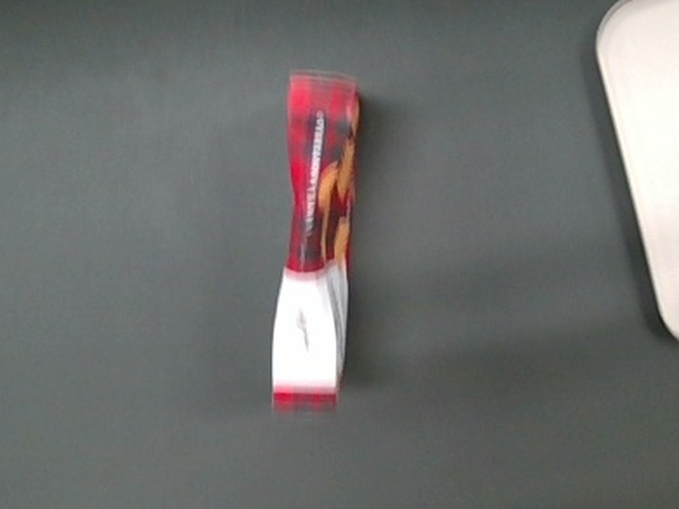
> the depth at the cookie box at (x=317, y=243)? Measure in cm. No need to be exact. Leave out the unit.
43
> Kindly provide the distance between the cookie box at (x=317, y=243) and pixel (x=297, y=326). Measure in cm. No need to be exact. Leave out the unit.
6
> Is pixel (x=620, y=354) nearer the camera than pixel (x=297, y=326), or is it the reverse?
pixel (x=297, y=326)
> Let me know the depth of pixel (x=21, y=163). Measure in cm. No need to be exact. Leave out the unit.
52
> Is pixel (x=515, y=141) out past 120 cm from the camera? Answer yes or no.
no
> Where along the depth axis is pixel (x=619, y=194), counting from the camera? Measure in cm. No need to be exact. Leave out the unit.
52
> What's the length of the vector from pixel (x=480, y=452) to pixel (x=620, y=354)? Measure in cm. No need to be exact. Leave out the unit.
14
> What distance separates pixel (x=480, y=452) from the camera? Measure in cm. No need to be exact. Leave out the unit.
54
